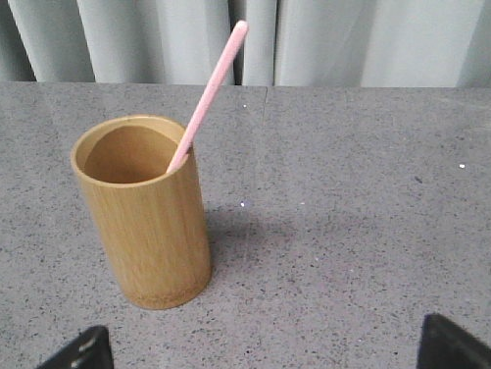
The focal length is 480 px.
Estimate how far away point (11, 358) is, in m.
0.356
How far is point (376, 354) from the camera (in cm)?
35.2
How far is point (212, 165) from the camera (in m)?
0.518
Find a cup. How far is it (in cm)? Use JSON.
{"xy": [146, 211], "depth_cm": 30.5}
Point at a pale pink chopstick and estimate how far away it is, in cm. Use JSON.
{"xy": [236, 38], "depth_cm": 25.5}
